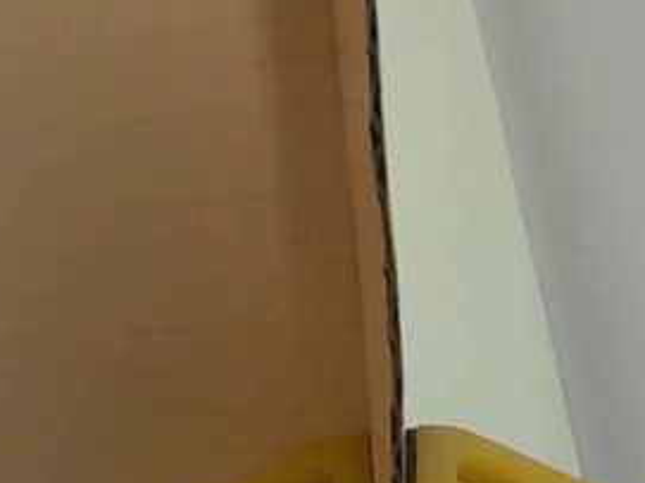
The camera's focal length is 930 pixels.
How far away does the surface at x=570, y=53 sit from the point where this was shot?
48.6 cm
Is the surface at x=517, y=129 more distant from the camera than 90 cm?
no
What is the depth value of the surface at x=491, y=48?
50.8 cm
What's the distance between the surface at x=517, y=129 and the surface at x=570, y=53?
5.4 cm
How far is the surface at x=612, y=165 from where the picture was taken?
49.3 cm
